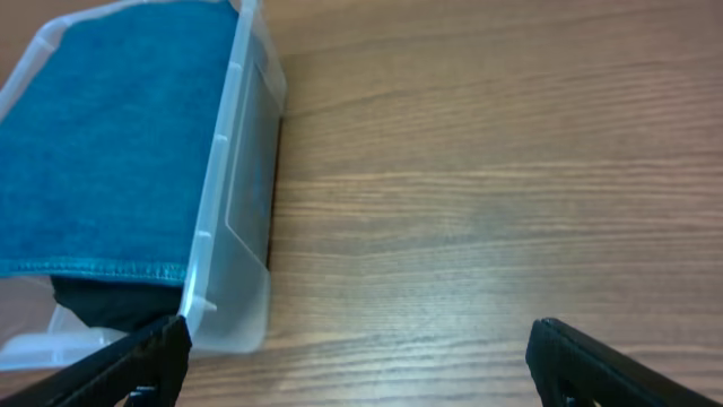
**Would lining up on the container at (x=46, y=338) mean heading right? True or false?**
False.

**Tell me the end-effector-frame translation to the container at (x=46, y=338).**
24.2 cm left / 14.2 cm down / 13.8 cm forward.

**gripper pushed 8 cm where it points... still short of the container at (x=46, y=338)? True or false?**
True.

